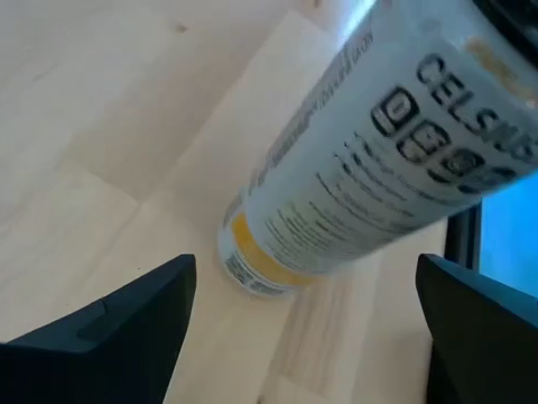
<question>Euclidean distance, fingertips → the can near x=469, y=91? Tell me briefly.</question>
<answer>The distance from the fingertips to the can near x=469, y=91 is 6.5 cm.</answer>
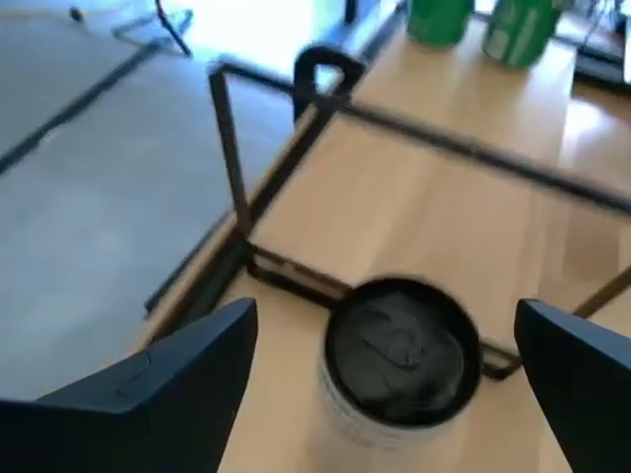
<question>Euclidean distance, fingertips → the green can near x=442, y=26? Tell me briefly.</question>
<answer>The distance from the fingertips to the green can near x=442, y=26 is 41.4 cm.</answer>
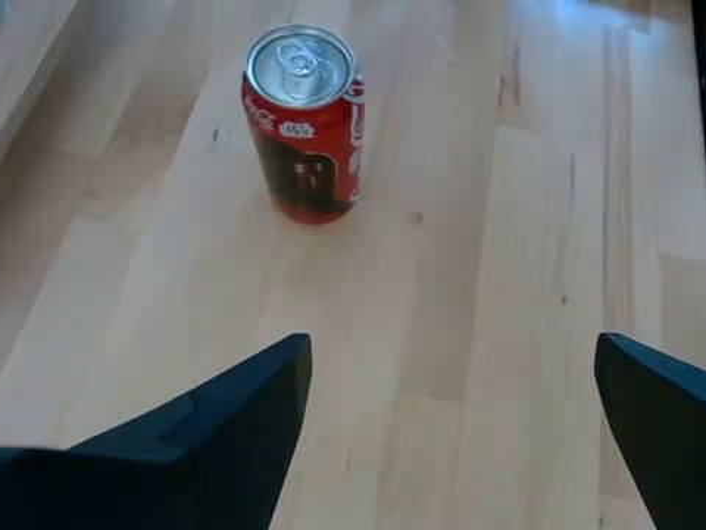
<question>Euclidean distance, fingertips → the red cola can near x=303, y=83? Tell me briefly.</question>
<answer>The distance from the fingertips to the red cola can near x=303, y=83 is 18.0 cm.</answer>
